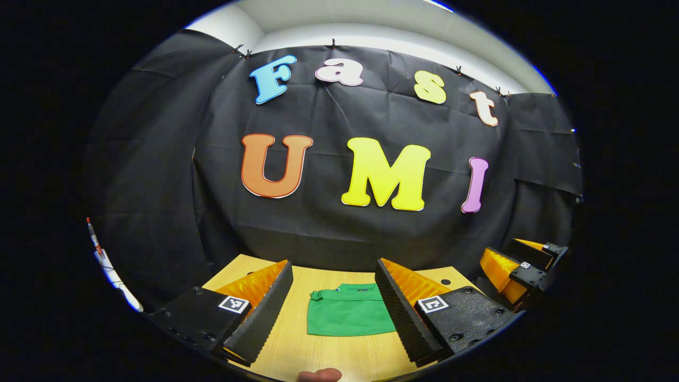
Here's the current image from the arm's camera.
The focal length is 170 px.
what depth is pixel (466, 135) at 60.5cm.
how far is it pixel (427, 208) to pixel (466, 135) 46.9cm.
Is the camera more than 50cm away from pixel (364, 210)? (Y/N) Y.
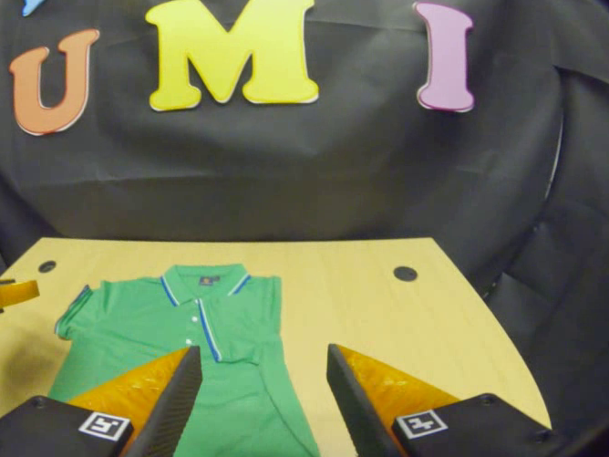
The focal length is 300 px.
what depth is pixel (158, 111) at 51.4cm.
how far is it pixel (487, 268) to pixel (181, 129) 96.4cm.
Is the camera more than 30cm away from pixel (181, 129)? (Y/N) Y.
